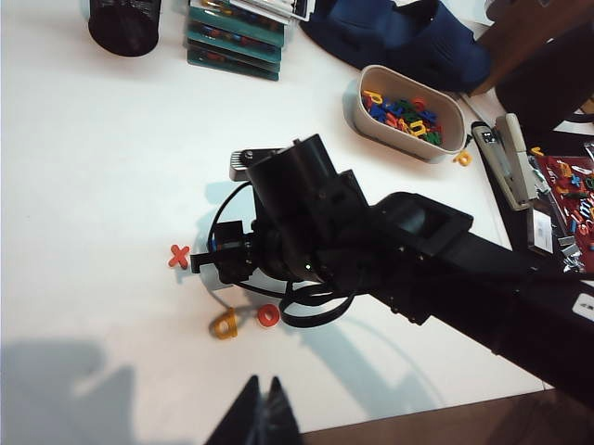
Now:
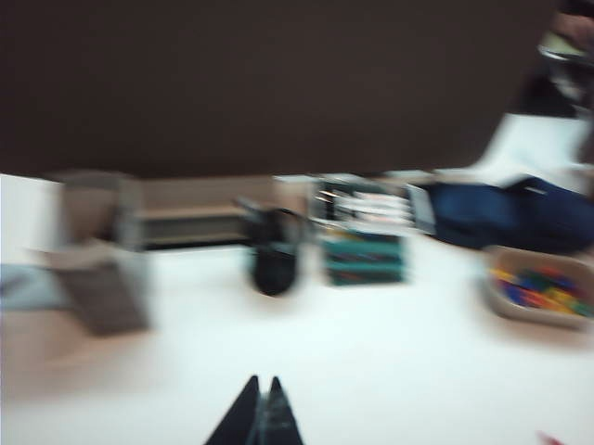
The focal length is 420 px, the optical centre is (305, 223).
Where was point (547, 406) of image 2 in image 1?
hidden
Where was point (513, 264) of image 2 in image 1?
[386, 87]
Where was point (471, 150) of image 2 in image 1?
out of view
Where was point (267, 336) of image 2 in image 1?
[99, 92]
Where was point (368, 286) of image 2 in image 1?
[233, 72]
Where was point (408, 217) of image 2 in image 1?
[292, 3]
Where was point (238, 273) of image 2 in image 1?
[77, 19]
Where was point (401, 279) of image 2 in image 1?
[269, 75]
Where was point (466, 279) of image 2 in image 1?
[339, 95]
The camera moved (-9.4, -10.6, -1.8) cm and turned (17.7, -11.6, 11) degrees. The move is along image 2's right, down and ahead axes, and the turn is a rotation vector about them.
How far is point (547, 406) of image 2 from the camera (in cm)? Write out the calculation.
Match in image 1: hidden, so can't triangulate
Estimated depth ≈ 55.1 cm
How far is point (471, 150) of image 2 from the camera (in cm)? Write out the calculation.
Match in image 1: out of view, so can't triangulate
Estimated depth ≈ 80.2 cm
